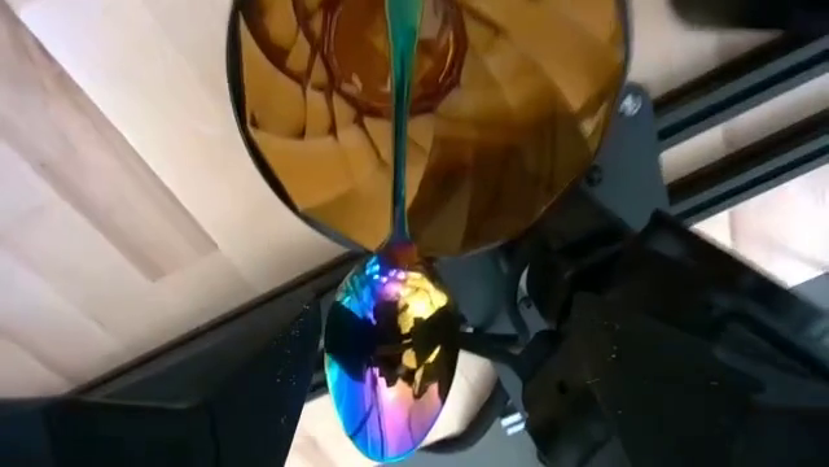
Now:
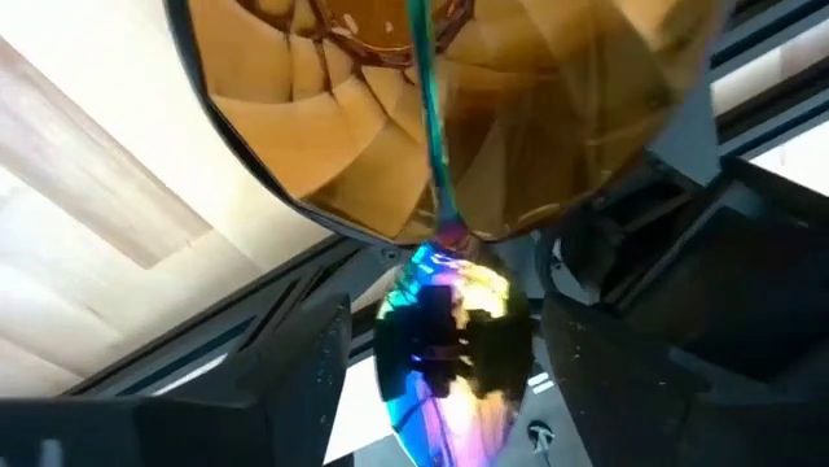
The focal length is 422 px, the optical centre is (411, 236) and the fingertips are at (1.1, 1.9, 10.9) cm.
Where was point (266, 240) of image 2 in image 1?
[264, 263]
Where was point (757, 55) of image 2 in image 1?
[700, 131]
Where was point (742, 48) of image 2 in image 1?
[687, 125]
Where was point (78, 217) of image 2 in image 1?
[99, 229]
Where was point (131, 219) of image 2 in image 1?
[146, 235]
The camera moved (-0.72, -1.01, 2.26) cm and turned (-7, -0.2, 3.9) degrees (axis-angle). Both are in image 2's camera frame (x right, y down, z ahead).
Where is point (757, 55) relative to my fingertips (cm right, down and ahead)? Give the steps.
In image 1: (700, 131)
Lens distortion: small
Corrected for the turn = (700, 131) rotated by (7, 0.2, -3.9) degrees = (705, 53)
Disparity in x = 705 - 757 = -52 px
Pixels from centre = 705 - 411 = 294 px
Depth = (focal length * move right - pixels from centre * move ahead) / disparity = (422 * (-0.72) - 294 * 2.26) / (-52) = (-303.84 - 664.44) / (-52) = -968.28 / (-52) = 18.6 cm
Right of the camera ≈ 15.4 cm
Down from the camera ≈ -8.1 cm
Offset = (right, down, depth) - fingertips = (15.4, -8.1, 18.6) - (1.1, 1.9, 10.9) = (14.3, -10.0, 7.7) cm
Is that point where the fingertips would close? no
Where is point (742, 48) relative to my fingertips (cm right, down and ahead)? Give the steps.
In image 1: (687, 125)
Lens distortion: small
Corrected for the turn = (687, 125) rotated by (7, 0.2, -3.9) degrees = (691, 48)
Disparity in x = 691 - 742 = -51 px
Pixels from centre = 691 - 411 = 280 px
Depth = (focal length * move right - pixels from centre * move ahead) / disparity = (422 * (-0.72) - 280 * 2.26) / (-51) = (-303.84 - 632.8) / (-51) = -936.64 / (-51) = 18.4 cm
Right of the camera ≈ 14.6 cm
Down from the camera ≈ -8.3 cm
Offset = (right, down, depth) - fingertips = (14.6, -8.3, 18.4) - (1.1, 1.9, 10.9) = (13.5, -10.2, 7.5) cm
Is that point where the fingertips would close? no
